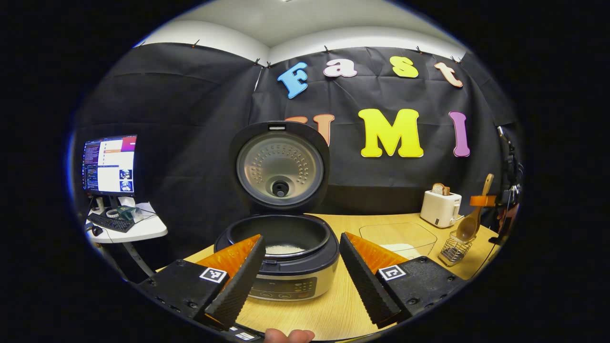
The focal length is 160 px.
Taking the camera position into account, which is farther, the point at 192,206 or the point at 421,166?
the point at 192,206

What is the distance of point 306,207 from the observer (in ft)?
1.21

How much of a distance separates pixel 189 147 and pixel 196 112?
9.40 inches

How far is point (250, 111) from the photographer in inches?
36.60

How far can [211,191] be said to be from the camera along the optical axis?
0.76m

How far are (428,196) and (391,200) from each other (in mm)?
200

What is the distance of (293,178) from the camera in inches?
13.33

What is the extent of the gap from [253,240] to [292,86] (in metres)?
1.02

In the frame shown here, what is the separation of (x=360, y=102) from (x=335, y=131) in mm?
233

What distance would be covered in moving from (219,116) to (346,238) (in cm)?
97.7

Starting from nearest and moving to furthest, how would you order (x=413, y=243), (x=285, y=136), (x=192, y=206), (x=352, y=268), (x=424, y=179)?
(x=352, y=268) → (x=285, y=136) → (x=413, y=243) → (x=424, y=179) → (x=192, y=206)

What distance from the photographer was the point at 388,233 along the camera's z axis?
0.46 metres

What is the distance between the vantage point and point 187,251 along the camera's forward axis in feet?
1.96

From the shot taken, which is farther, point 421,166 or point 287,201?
point 421,166

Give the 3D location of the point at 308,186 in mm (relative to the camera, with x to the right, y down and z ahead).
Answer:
(12, 35, 346)

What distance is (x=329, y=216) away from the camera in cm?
72.4

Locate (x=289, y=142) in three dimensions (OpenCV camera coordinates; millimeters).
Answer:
(-28, -68, 287)

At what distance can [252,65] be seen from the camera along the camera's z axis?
0.87 meters

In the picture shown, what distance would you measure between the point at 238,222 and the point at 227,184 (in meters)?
0.65

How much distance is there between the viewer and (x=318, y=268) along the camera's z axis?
15.5 cm

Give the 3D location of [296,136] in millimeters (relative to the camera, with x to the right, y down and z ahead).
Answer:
(-13, -77, 274)

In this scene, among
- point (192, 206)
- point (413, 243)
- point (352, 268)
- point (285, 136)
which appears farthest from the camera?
point (192, 206)

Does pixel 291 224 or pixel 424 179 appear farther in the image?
pixel 424 179
